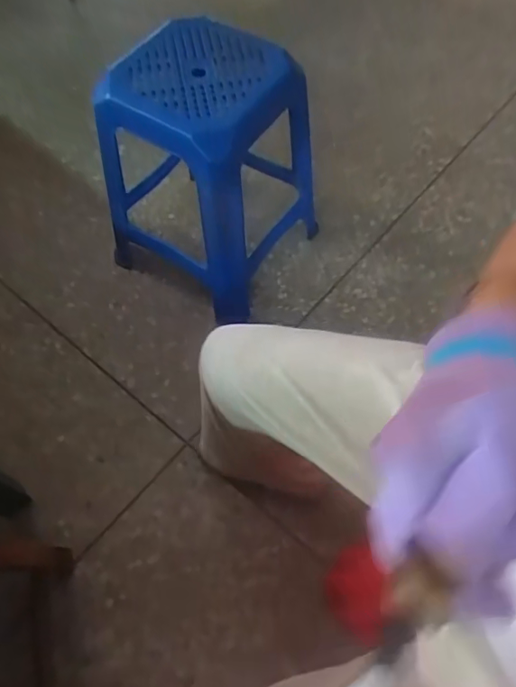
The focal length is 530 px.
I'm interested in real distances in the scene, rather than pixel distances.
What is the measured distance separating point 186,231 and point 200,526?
0.709 metres

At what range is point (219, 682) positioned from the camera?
0.815 meters

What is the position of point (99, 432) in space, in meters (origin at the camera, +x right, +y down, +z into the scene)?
(-0.308, 0.173, 1.026)

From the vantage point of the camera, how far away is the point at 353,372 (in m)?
0.488

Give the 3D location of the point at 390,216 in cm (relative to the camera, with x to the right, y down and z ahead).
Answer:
(31.3, -30.0, 124.7)

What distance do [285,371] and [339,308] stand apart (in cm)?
66.1

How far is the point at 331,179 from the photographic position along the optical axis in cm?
131.0

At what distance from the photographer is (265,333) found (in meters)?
0.558

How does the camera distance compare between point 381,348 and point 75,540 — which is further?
point 75,540

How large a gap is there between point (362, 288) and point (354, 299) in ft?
0.108

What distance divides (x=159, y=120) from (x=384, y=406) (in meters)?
0.622

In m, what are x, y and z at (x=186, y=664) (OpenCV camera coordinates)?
(-0.112, 0.503, 0.824)

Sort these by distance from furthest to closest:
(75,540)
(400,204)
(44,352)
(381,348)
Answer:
(400,204)
(44,352)
(75,540)
(381,348)

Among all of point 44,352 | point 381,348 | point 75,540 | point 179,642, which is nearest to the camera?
point 381,348

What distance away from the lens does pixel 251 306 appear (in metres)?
1.125

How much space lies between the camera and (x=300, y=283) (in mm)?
1190

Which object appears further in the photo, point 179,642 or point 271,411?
point 179,642

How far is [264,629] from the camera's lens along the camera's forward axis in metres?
0.843

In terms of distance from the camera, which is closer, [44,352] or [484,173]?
[44,352]

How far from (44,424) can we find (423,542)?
38.23 inches

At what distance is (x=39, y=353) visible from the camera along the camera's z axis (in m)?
1.124

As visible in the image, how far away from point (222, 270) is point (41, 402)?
0.453m

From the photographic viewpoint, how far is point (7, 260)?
125.5 centimetres
